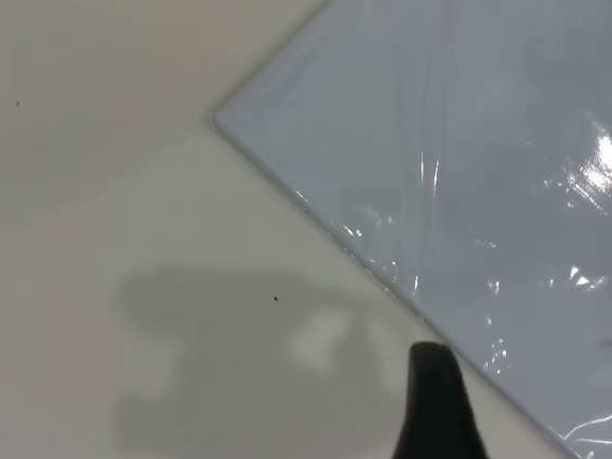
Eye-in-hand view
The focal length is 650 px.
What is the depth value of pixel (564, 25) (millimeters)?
363 mm

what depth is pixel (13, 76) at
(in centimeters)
33.1 cm

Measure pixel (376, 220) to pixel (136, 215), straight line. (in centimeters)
12.1 cm

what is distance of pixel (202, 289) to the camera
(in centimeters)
32.6 cm

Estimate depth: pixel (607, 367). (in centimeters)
34.1 cm

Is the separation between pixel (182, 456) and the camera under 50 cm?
Yes

